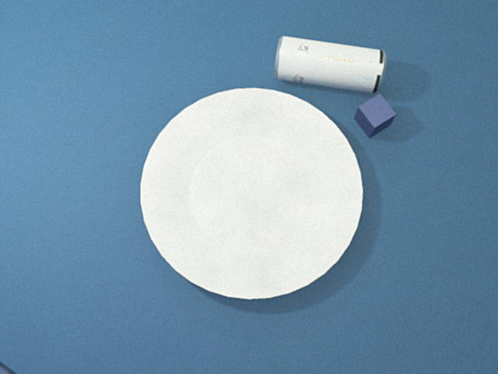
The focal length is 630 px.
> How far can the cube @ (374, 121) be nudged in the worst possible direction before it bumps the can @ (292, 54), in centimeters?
0.7 cm.
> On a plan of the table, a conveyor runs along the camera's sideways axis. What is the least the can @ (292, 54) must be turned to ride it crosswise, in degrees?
82 deg.
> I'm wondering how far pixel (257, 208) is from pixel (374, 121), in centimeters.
17.6 cm.
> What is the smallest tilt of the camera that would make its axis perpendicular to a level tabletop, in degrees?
19 deg.
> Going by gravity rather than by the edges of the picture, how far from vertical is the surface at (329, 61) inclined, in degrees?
69 deg.
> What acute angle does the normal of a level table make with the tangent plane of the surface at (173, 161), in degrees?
69 deg.
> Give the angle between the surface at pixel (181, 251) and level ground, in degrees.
21 deg.
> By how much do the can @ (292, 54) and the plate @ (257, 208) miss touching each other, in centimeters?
1.8 cm.
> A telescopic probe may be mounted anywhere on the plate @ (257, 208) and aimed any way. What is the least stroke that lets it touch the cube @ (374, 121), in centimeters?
3.3 cm.
